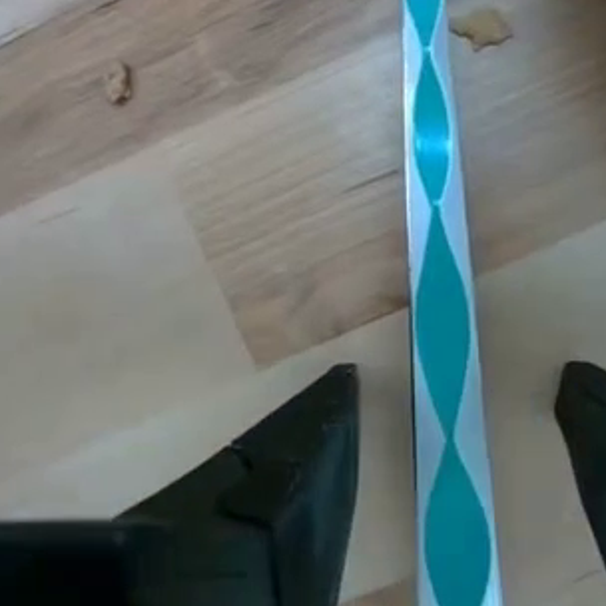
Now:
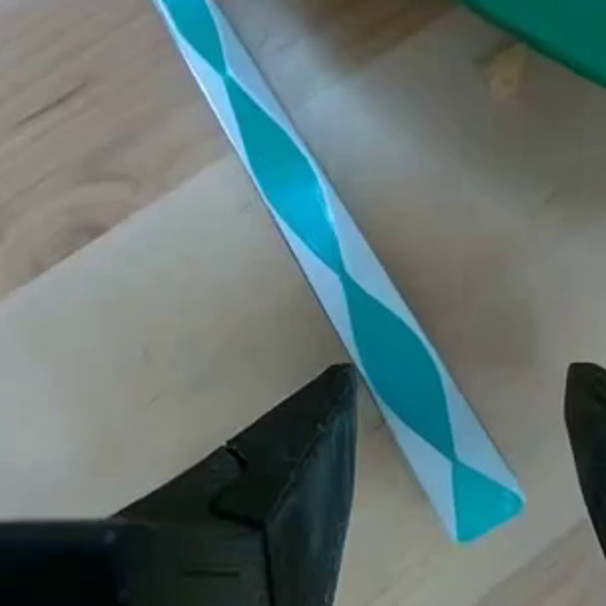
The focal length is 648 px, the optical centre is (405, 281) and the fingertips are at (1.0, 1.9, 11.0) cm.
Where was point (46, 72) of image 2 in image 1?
[378, 148]
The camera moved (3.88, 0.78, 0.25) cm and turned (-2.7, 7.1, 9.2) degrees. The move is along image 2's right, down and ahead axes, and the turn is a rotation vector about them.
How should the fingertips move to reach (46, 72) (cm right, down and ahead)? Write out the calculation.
Match in image 1: (378, 148)
Lens distortion: small
With the camera's turn undone = (378, 148) rotated by (2.7, -7.1, -9.2) degrees = (272, 126)
Shift in x = 272 - 46 = 226 px
Pixels from centre = 272 - 405 = -133 px
Depth = (focal length * move right - pixels from centre * move ahead) / shift = (648 * 3.88 - (-133) * 0.25) / 226 = (2514.24 - (-33.25)) / 226 = 2547.49 / 226 = 11.3 cm
Right of the camera = (x - centre x) * depth / focal length = (46 - 405) * 11.3 / 648 = -6.3 cm
Down from the camera = (y - centre y) * depth / focal length = (72 - 281) * 11.3 / 648 = -3.6 cm
From the fingertips = (right, down, depth) - fingertips = (-6.3, -3.6, 11.3) - (1.0, 1.9, 11.0) = (-7.3, -5.5, 0.3) cm
Between the fingers? no
